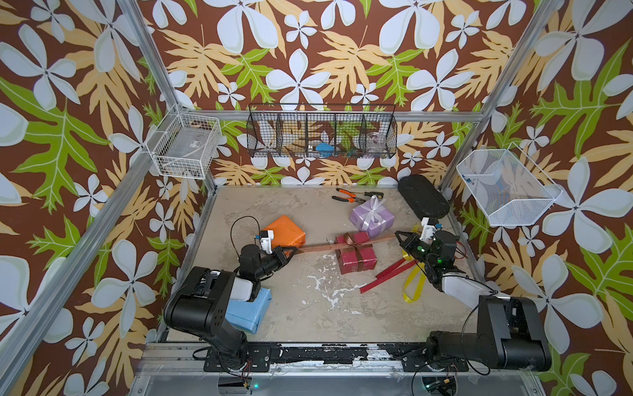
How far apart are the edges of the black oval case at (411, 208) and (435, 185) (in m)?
0.17
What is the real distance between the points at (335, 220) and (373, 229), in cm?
19.0
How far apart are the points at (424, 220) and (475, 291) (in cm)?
34.5
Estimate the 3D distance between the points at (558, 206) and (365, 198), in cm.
67.2
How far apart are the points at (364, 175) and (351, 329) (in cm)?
72.4
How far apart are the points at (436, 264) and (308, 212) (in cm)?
60.1
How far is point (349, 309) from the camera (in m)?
0.86
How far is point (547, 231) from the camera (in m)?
0.70
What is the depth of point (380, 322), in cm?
83.2
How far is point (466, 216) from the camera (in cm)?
109.6
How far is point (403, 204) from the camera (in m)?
1.17
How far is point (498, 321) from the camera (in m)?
0.44
